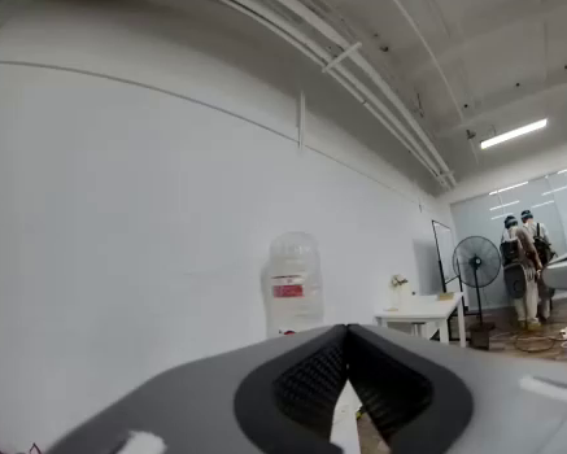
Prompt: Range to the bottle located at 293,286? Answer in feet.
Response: 2.8 ft.

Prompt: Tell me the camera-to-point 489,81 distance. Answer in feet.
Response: 4.9 ft.

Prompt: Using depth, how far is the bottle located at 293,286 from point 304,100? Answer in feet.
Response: 5.1 ft.

